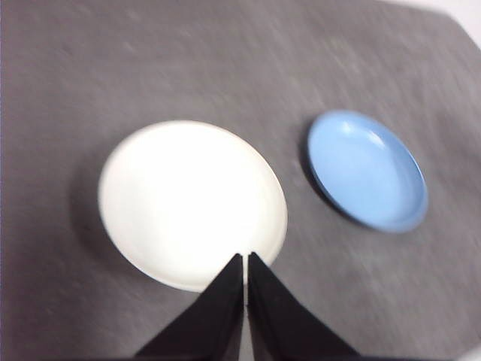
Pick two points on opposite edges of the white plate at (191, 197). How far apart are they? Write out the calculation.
True span: about 20.0 cm
Edges: (109, 234), (271, 170)
Span in pixels = sqrt((271 - 109)^2 + (234 - 170)^2) = 174 px
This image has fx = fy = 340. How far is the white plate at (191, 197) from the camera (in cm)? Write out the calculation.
Distance from the camera = focal length * true span / span in pixels = 340 * 20.0 / 174 = 39.1 cm
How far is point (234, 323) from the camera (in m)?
0.10
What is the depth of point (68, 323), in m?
0.29
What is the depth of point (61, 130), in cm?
37.4
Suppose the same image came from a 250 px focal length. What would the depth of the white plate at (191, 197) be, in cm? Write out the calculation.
Distance from the camera = focal length * true span / span in pixels = 250 * 20.0 / 174 = 28.7 cm
